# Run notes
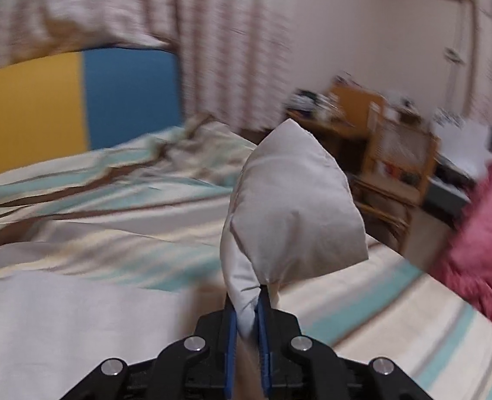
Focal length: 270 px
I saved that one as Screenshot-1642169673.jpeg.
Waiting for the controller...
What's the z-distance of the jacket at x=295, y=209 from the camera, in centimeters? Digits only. 11.4
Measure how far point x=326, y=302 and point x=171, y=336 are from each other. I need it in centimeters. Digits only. 17.1
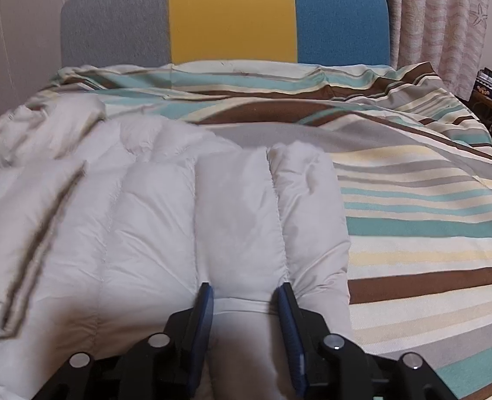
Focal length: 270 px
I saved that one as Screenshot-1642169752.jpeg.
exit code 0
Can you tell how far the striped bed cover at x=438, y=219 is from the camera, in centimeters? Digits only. 18.3
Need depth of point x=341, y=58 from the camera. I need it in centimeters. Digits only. 74.6
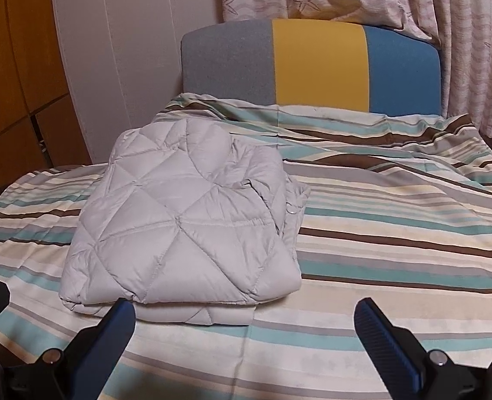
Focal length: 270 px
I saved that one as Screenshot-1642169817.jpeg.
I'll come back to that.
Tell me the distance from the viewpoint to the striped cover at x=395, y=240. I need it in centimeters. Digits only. 36.4
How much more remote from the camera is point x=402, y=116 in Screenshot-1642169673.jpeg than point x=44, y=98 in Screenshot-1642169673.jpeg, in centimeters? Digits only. 122.4
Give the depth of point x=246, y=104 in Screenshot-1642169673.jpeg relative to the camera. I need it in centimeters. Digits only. 127.2
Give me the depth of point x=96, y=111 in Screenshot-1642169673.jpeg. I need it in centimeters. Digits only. 77.3
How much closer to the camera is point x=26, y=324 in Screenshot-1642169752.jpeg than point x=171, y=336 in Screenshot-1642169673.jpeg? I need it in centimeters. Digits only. 12.4
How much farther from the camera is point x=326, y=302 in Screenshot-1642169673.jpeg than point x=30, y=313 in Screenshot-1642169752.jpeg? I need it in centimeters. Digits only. 19.2
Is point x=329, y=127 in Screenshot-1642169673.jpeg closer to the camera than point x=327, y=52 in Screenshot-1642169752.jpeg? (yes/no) No
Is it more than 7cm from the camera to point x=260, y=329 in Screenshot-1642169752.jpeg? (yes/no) Yes
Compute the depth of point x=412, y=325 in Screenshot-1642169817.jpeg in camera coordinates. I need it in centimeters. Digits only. 24.4
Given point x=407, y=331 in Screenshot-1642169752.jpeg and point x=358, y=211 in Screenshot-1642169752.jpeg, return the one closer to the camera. point x=407, y=331 in Screenshot-1642169752.jpeg
